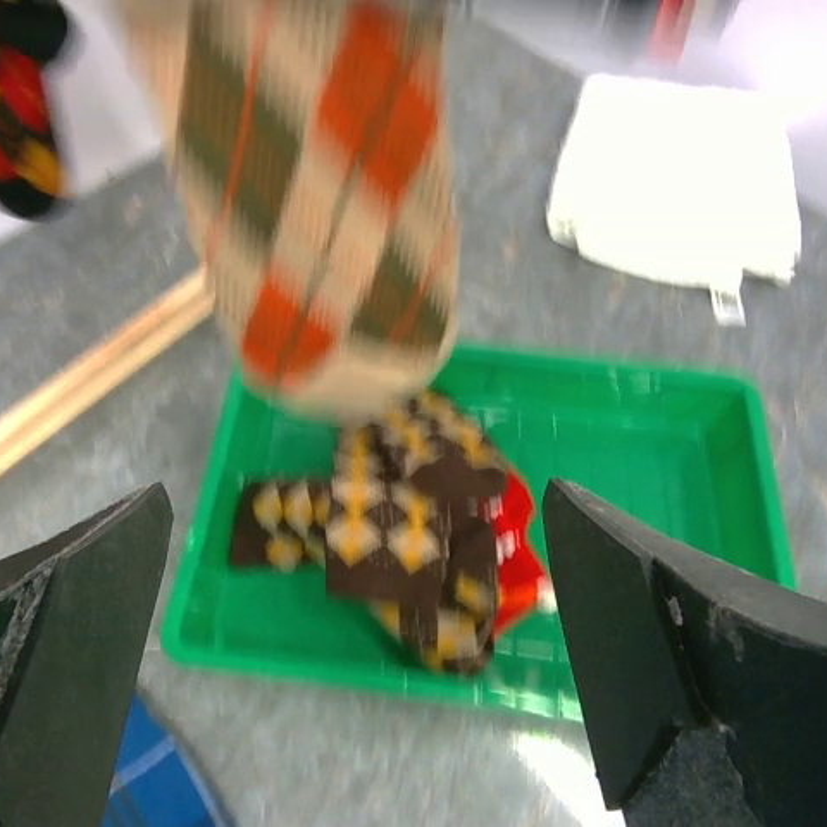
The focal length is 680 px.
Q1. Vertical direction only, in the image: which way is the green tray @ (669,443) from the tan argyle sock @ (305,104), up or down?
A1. down

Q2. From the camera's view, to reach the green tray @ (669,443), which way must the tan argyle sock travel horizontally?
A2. right

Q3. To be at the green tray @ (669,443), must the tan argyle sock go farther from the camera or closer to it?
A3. farther

